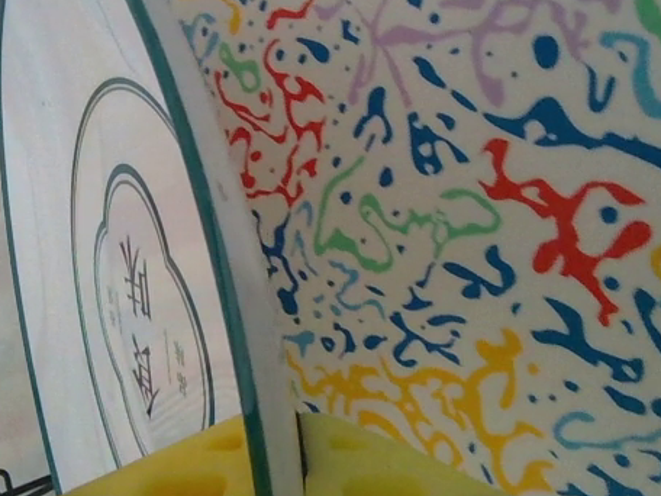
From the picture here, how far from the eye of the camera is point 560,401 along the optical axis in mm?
110

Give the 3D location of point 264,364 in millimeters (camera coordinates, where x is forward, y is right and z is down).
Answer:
(63, -7, 13)

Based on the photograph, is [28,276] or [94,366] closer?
[94,366]

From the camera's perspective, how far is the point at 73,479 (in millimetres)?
211

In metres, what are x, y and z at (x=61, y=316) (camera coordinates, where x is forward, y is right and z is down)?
(0.205, -0.101, 0.026)

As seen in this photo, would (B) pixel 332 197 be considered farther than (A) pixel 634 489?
Yes

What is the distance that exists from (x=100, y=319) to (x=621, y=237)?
15.2 centimetres

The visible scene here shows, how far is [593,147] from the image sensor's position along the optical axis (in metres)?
0.101

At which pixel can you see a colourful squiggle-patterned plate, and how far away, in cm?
(468, 171), 11.7 cm

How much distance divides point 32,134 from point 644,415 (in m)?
0.187

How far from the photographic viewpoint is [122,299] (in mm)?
167

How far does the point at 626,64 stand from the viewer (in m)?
0.095

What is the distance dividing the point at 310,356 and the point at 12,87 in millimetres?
136

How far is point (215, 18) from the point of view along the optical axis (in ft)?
0.532

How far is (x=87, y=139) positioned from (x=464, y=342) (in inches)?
4.52

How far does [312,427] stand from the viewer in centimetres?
8.4

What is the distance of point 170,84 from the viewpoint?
0.218 feet

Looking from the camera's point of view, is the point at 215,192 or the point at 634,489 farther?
the point at 634,489
